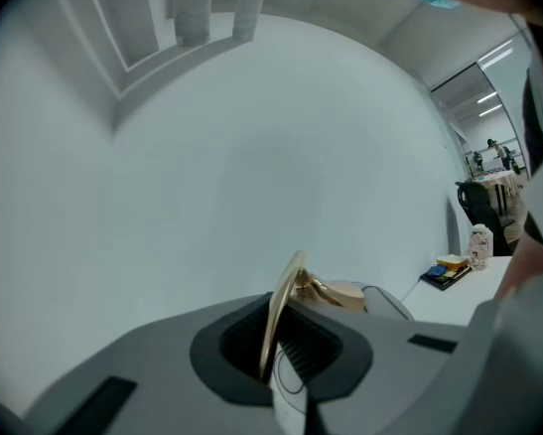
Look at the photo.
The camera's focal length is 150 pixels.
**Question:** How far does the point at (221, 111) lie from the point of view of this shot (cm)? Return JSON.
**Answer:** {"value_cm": 35.2}

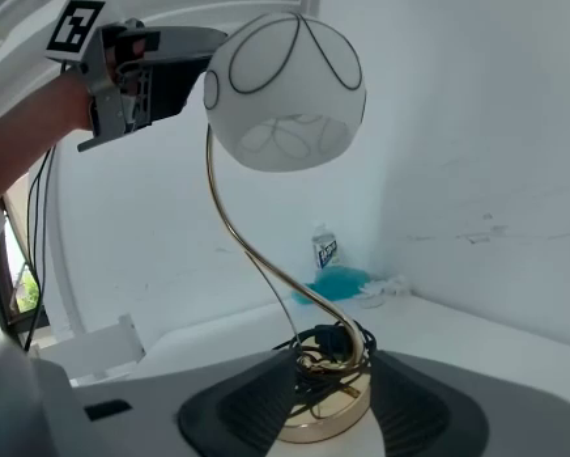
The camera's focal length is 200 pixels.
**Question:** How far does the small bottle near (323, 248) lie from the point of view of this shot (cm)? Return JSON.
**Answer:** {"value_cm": 51.4}

